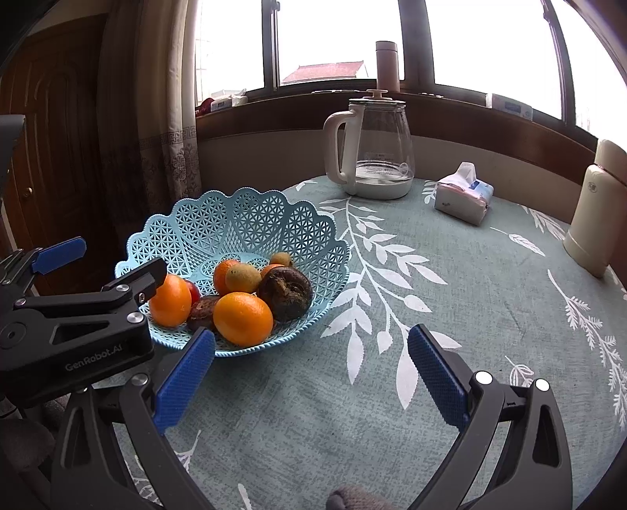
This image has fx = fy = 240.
Which object, point column 345, row 361 or point column 377, row 261, has more distance to the camera?
=> point column 377, row 261
Which object, point column 186, row 360 or point column 336, row 306, has more distance to the camera?
=> point column 336, row 306
Which object, point column 276, row 129 or point column 134, row 283, has more distance to the camera?
=> point column 276, row 129
Give me the direct distance from point column 438, row 111 to point column 336, row 306.
=> 0.569 m
Report the depth value at point column 438, row 111.
=> 0.464 m
How far is point column 134, row 283 to point column 377, row 261?
=> 0.238 m
I'm wondering how far point column 345, row 361 is from point column 186, row 360.
=> 0.123 m
